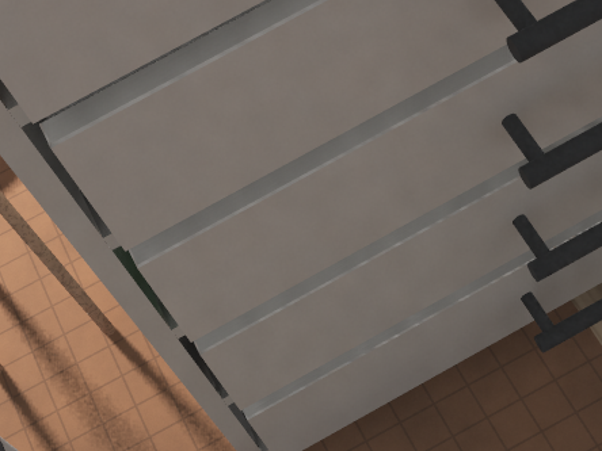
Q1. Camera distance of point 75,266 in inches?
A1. around 35.7 in

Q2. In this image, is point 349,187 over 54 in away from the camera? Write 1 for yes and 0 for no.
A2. 0

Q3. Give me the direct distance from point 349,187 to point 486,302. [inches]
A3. around 8.1 in

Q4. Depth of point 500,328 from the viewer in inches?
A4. around 31.3 in

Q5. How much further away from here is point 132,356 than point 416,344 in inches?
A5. around 4.5 in

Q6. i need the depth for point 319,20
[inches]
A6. around 18.6 in

